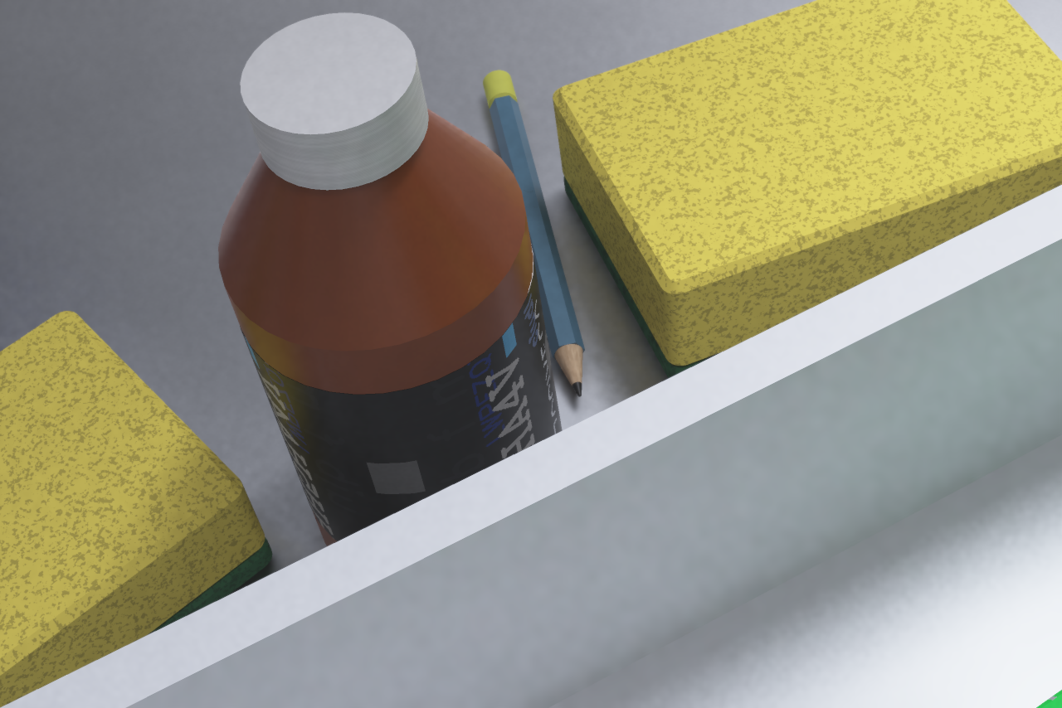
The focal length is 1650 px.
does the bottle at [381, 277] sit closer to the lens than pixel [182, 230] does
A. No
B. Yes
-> B.
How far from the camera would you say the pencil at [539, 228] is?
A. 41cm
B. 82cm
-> A.
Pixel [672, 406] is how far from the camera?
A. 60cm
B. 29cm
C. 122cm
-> B.
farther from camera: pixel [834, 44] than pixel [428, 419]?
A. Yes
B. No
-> A.
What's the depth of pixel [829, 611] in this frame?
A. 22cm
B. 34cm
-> B.
